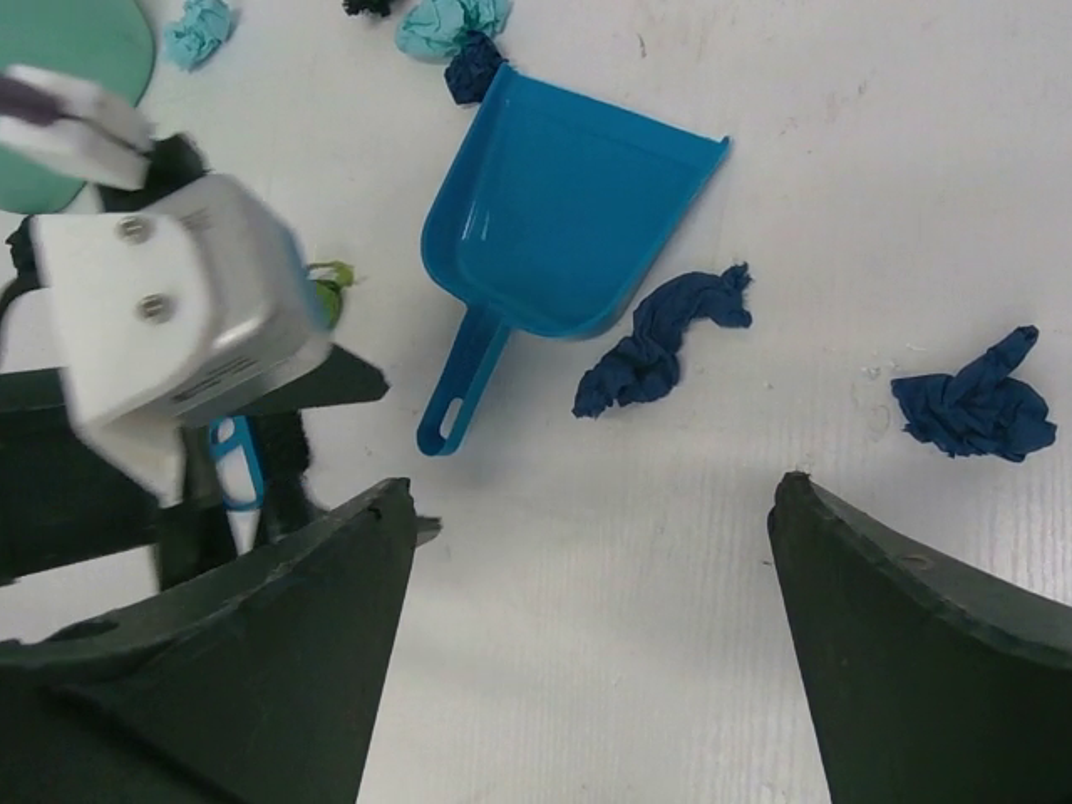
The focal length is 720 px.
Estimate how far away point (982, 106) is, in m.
0.27
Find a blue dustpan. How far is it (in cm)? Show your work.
Pixel: (575, 180)
Opposite edges: (440, 455), (614, 107)
Apparent span = sqrt((614 - 440)**2 + (455 - 107)**2) = 389 px
Real span ~ 18.3 cm
Depth = focal length * real span / apparent span = 720 * 18.3 / 389 = 33.9 cm
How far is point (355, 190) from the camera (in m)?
0.41
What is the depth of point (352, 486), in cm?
38.2
